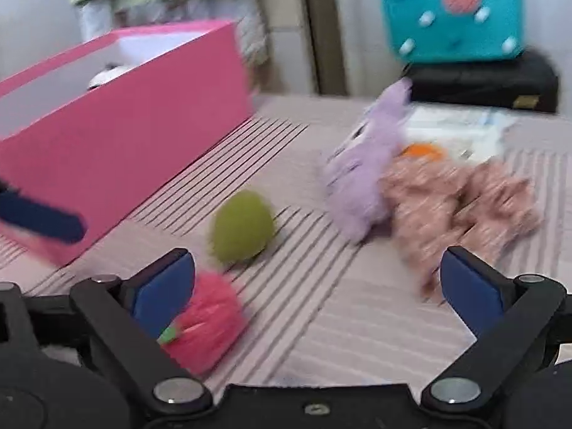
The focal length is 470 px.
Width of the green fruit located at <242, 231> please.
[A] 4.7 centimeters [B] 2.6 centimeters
[A]
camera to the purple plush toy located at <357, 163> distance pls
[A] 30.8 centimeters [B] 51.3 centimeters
[A]
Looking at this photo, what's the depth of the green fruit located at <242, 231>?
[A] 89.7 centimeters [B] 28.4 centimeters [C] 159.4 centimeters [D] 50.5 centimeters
[B]
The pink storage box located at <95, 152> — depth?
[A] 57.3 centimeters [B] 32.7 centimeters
[B]
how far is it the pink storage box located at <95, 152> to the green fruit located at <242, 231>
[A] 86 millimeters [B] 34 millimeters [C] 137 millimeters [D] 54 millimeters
[C]
